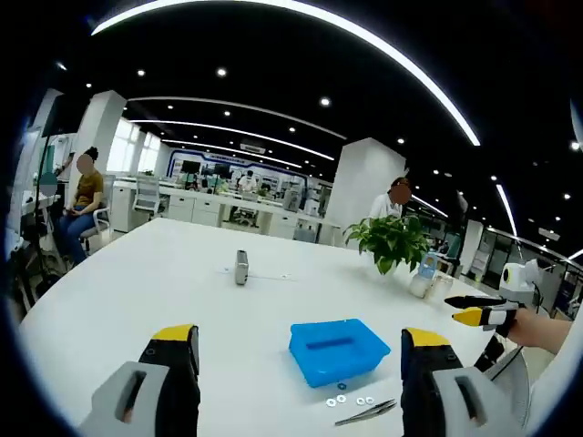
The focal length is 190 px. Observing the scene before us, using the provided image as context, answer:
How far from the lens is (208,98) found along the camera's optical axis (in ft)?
8.573

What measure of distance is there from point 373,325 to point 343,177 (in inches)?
129.30

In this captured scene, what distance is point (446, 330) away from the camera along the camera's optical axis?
0.450 meters

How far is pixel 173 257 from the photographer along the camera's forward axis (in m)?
0.534

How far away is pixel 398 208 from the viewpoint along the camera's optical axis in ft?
5.171

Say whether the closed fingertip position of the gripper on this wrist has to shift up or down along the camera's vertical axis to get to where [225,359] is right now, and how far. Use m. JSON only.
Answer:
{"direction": "down", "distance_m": 0.144}

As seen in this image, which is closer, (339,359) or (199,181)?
(339,359)

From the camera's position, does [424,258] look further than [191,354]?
Yes

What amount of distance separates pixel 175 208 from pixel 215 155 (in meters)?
3.860

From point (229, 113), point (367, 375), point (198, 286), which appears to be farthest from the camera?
point (229, 113)

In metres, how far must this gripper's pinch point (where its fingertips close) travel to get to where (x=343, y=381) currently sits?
0.250

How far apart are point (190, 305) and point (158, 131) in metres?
6.751

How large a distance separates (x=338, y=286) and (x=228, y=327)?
446mm

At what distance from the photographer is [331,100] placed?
2376 mm

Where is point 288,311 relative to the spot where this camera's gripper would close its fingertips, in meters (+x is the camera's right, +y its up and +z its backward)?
(-0.038, -0.128, -0.331)

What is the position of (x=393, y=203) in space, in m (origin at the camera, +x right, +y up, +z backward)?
(0.814, 0.289, -1.550)

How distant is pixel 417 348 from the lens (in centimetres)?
7.5

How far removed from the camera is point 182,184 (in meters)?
4.259

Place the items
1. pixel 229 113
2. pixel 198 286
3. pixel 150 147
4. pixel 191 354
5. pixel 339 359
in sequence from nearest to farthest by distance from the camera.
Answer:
1. pixel 191 354
2. pixel 339 359
3. pixel 198 286
4. pixel 229 113
5. pixel 150 147

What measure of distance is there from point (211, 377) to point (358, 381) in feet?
0.806

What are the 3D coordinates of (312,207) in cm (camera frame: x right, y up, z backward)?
(19.6, 52.9, -348.3)

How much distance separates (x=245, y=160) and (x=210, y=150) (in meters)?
1.270

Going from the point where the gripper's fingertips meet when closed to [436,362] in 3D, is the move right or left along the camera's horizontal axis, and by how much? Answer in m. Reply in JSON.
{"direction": "right", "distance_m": 0.059}

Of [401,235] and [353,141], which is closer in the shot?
[401,235]

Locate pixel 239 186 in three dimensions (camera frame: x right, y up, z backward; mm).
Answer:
(-1776, 1407, -5081)

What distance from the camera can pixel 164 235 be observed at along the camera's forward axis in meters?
0.681

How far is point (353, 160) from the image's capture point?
3.158 m
